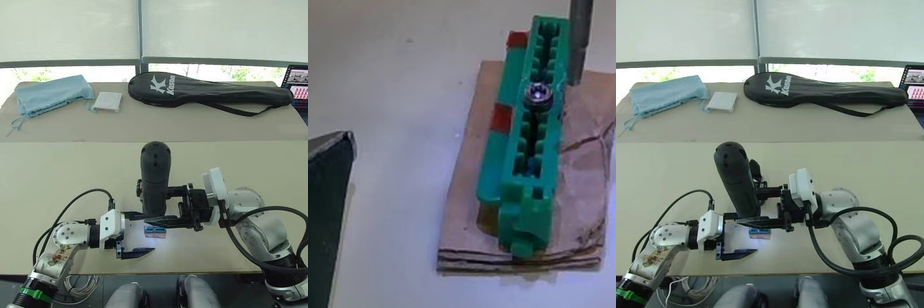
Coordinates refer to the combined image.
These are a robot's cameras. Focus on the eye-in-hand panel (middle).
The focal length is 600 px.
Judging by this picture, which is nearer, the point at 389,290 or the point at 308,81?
the point at 389,290

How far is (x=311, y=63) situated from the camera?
5.19 inches

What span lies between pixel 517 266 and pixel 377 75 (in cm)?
5.4

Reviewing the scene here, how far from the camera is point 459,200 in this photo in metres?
0.101

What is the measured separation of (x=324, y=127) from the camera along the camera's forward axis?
0.391 feet

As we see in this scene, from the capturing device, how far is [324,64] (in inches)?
5.18

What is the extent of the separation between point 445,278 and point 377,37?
0.209ft

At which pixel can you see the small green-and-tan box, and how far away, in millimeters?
(534,141), 98 millimeters

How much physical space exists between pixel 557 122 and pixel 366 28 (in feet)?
0.207

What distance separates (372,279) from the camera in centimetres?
9.7

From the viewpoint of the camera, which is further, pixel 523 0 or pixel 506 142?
pixel 523 0

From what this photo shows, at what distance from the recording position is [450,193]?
0.337 ft

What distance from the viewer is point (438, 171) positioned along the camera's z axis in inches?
4.32

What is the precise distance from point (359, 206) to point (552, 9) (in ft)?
0.220

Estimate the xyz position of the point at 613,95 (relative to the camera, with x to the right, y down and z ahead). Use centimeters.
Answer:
(3.0, -1.2, 11.6)

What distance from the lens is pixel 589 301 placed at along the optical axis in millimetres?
91

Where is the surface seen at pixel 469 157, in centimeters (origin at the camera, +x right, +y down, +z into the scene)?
(0.1, 0.0, 10.7)

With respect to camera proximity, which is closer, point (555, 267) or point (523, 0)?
point (555, 267)
